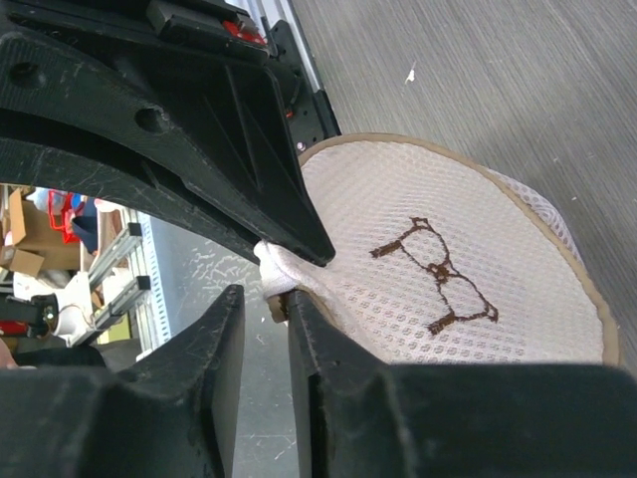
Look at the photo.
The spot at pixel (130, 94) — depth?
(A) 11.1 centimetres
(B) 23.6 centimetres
(A)
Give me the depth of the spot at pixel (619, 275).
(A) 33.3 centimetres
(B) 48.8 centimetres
(A)
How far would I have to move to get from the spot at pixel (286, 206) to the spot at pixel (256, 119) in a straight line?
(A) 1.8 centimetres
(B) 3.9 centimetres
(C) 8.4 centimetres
(B)
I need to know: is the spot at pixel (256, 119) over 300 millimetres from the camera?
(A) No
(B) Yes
(A)
